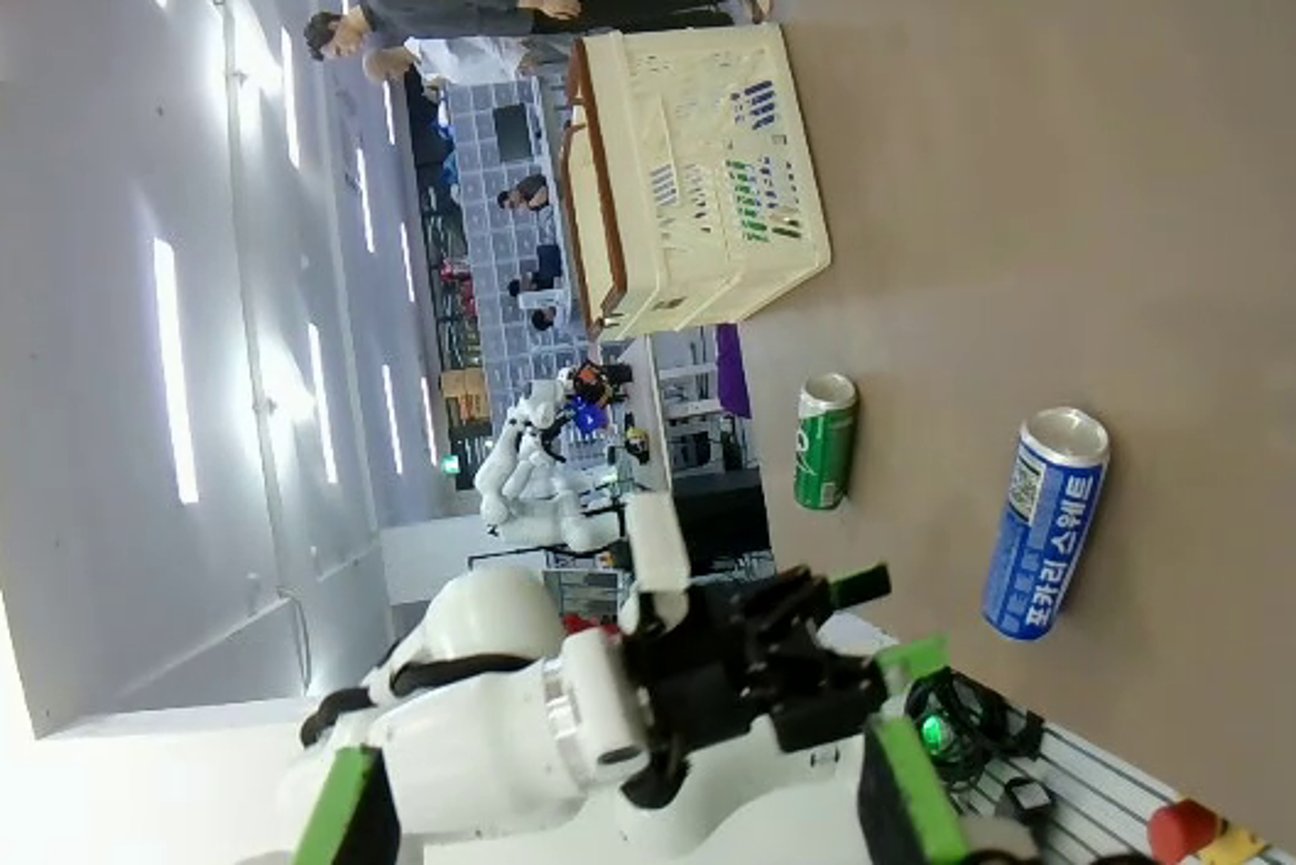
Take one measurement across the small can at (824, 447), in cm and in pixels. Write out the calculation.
Real span: about 13.0 cm
Edges: (820, 509), (830, 377)
Span in pixels = sqrt((830 - 820)^2 + (509 - 377)^2) = 132 px
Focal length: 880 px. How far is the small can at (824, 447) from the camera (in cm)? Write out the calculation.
Depth = focal length * real span / span in pixels = 880 * 13.0 / 132 = 86.7 cm
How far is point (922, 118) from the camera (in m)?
0.546
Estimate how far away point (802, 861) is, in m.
1.833
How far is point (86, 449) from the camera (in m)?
2.351
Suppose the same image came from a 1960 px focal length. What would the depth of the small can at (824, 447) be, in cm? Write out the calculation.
Depth = focal length * real span / span in pixels = 1960 * 13.0 / 132 = 193.0 cm
